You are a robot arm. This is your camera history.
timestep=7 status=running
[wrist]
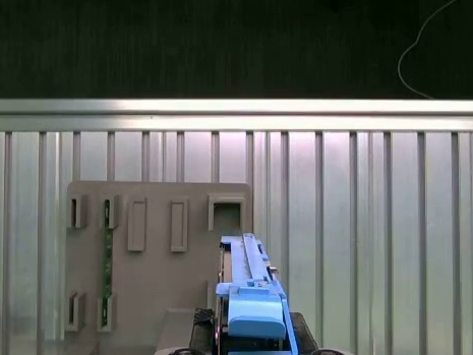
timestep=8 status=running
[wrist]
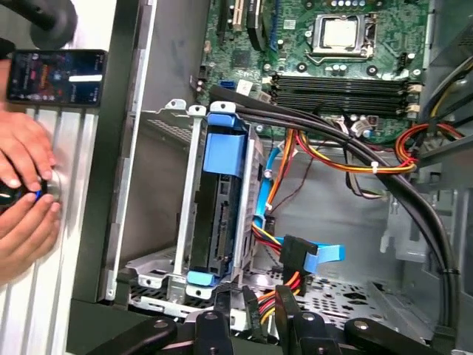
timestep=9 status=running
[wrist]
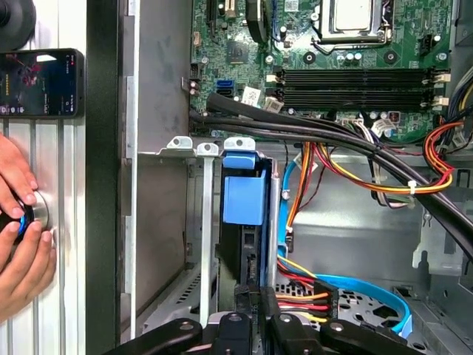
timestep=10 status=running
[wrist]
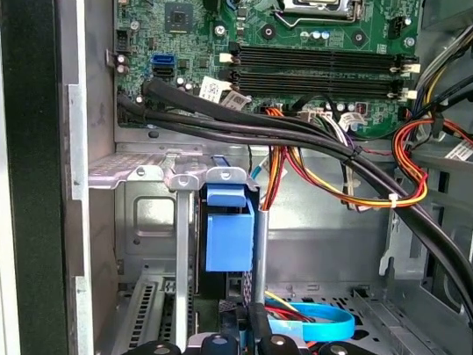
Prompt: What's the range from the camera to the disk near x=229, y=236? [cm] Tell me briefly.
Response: Its depth is about 15.6 centimeters.

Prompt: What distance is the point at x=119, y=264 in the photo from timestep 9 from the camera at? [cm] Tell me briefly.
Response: 16.2 centimeters from the camera.

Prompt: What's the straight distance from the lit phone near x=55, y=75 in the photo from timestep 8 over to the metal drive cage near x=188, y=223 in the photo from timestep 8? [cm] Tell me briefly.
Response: Close to 35.4 centimeters.

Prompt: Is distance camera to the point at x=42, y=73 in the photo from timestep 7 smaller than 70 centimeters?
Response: no

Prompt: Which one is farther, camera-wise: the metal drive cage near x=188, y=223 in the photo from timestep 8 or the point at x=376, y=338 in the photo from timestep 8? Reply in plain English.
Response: The metal drive cage near x=188, y=223 in the photo from timestep 8, I'd say.

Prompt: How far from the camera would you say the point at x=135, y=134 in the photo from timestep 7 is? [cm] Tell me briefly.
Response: I'd estimate 45.7 centimeters.

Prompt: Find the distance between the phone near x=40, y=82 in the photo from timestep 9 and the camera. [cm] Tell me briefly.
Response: Roughly 34.7 centimeters.

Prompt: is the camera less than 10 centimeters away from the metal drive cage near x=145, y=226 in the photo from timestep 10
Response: no

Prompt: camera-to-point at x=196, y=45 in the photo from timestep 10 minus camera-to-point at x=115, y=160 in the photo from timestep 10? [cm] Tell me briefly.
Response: My estimate is 5.5 centimeters.

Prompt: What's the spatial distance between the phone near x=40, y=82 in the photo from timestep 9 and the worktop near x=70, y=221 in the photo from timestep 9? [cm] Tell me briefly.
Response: Looks like 17.2 centimeters.

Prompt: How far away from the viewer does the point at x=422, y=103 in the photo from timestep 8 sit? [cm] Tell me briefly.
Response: It's roughly 31.2 centimeters from the lens.

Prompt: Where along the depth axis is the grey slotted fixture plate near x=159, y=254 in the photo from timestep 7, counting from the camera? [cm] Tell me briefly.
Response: Approximately 44.9 centimeters.

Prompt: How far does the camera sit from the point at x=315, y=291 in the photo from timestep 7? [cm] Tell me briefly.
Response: About 47.1 centimeters from the camera.

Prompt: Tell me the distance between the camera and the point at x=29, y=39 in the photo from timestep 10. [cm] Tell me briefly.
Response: I'd estimate 11.9 centimeters.

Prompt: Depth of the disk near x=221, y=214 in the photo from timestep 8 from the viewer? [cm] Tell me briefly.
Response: I'd estimate 19.9 centimeters.

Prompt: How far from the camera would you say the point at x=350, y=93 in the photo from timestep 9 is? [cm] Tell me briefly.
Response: That's 28.0 centimeters.

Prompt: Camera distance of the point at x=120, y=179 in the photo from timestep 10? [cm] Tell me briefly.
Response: Maybe 14.7 centimeters.

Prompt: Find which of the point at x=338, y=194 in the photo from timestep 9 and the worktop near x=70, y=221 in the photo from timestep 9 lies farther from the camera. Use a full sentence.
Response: The worktop near x=70, y=221 in the photo from timestep 9 is deeper.

